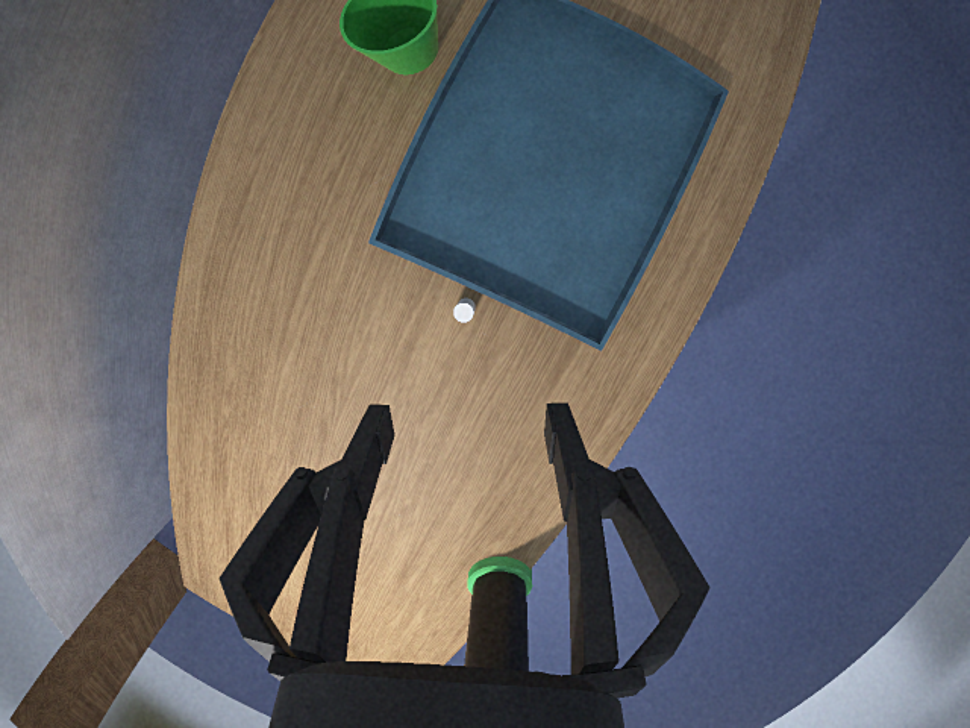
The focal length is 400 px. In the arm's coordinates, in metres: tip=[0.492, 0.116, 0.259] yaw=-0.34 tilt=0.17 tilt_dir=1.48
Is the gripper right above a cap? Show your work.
Cap: pixel (464, 310)
Where the gripper would land: (491, 304)
Gap right in the image ~ -0.022 m
Gap up in the image ~ 0.001 m
Image right, in the arm's axes = (cos(yaw), sin(yaw)) = (cos(-0.34), sin(-0.34)) = (0.943, -0.333)
Image up, in the arm's axes = (-sin(yaw), cos(yaw)) = (0.333, 0.943)
Move = gap right * image right + gap up * image up = -0.022 * (0.943, -0.333) + 0.001 * (0.333, 0.943) = (-0.020, 0.008) m
Target = tip + move = (0.492, 0.116) + (-0.020, 0.008) = (0.472, 0.124) m
Length of the move = sqrt((-0.020)**2 + 0.008**2) = 0.022 m
Lined up (within 0.02 m)? 0.022 >= 0.02, so no
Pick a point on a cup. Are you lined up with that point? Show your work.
Cup: pixel (393, 31)
Where the gripper would land: (491, 304)
Gap right in the image ~ -0.089 m
Gap up in the image ~ 0.281 m
Image right, in the arm's axes = (cos(yaw), sin(yaw)) = (cos(-0.34), sin(-0.34)) = (0.943, -0.333)
Image up, in the arm's axes = (-sin(yaw), cos(yaw)) = (0.333, 0.943)
Move = gap right * image right + gap up * image up = -0.089 * (0.943, -0.333) + 0.281 * (0.333, 0.943) = (0.010, 0.295) m
Target = tip + move = (0.492, 0.116) + (0.010, 0.295) = (0.502, 0.411) m
Length of the move = sqrt(0.010**2 + 0.295**2) = 0.295 m
Lined up (within 0.02 m)? 0.295 >= 0.02, so no
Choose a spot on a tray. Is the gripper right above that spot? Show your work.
Tray: pixel (550, 163)
Where the gripper would land: (491, 304)
Gap right in the image ~ 0.057 m
Gap up in the image ~ 0.136 m
Image right, in the arm's axes = (cos(yaw), sin(yaw)) = (cos(-0.34), sin(-0.34)) = (0.943, -0.333)
Image up, in the arm's axes = (-sin(yaw), cos(yaw)) = (0.333, 0.943)
Move = gap right * image right + gap up * image up = 0.057 * (0.943, -0.333) + 0.136 * (0.333, 0.943) = (0.099, 0.109) m
Target = tip + move = (0.492, 0.116) + (0.099, 0.109) = (0.591, 0.225) m
Length of the move = sqrt(0.099**2 + 0.109**2) = 0.147 m
Lined up (within 0.02 m)? 0.147 >= 0.02, so no
